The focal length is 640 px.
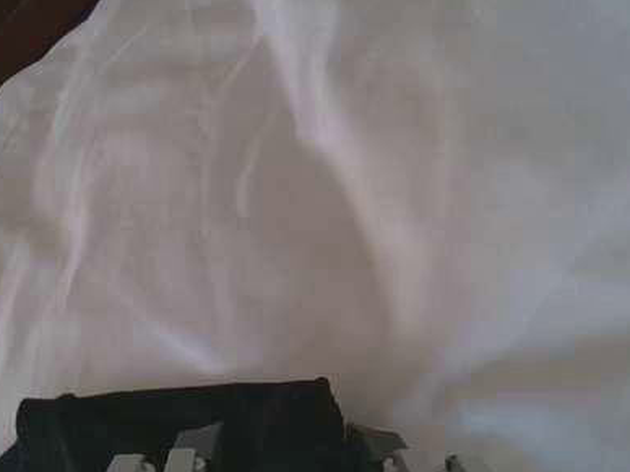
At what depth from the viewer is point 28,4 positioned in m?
2.52

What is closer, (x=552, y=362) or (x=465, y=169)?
(x=552, y=362)

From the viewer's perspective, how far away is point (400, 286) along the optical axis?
0.760 feet

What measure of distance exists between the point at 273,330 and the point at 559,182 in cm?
11.7

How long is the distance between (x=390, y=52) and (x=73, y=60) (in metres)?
0.72

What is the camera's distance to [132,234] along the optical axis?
1.231 ft

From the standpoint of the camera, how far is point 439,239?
9.09 inches

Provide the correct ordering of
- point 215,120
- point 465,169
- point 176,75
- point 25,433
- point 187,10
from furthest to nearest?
1. point 187,10
2. point 176,75
3. point 215,120
4. point 25,433
5. point 465,169

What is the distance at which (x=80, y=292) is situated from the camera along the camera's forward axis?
36.7 centimetres

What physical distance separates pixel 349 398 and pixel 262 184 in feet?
0.48

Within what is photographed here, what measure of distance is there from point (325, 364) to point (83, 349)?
15.6 cm

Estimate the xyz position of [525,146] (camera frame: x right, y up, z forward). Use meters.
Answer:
(0.072, 0.030, 0.229)

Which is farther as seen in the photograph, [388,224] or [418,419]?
[388,224]

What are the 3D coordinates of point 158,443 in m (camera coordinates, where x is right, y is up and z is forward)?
(-0.063, -0.083, 0.243)

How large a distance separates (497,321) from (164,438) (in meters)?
0.14

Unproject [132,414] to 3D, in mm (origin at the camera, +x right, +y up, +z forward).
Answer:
(-78, -76, 259)

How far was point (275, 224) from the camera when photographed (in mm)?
300

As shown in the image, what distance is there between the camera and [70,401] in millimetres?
276

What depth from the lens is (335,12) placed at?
1.254 ft

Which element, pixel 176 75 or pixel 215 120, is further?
pixel 176 75

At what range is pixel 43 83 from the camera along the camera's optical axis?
95.3cm

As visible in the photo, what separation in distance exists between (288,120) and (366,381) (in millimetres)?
185

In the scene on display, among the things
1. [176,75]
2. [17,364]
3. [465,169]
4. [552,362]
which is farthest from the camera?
[176,75]
